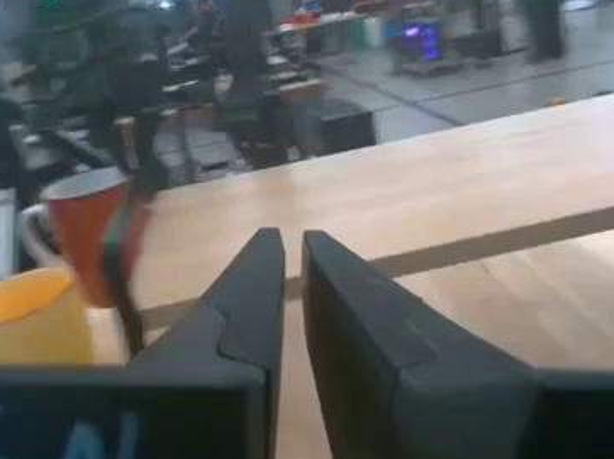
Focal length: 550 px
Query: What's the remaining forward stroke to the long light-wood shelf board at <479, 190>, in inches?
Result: 7.5
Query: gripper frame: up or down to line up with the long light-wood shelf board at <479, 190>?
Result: down
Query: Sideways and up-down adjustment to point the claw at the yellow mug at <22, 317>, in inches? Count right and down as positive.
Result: [-6.3, +6.6]
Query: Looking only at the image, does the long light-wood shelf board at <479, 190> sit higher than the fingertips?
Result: yes
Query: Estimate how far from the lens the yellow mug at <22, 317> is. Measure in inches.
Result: 14.9
